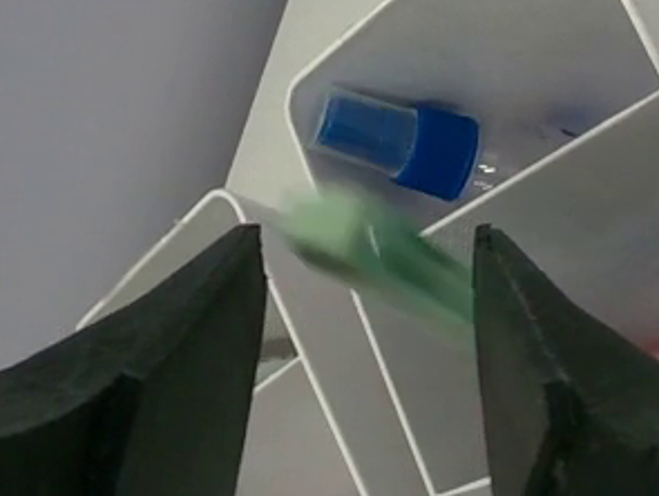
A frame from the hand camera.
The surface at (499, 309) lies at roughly 10.8 centimetres from the camera.
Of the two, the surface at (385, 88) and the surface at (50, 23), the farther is the surface at (50, 23).
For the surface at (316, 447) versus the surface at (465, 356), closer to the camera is the surface at (465, 356).
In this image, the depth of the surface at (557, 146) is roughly 22.9 centimetres.
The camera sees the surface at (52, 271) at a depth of 55.6 centimetres.
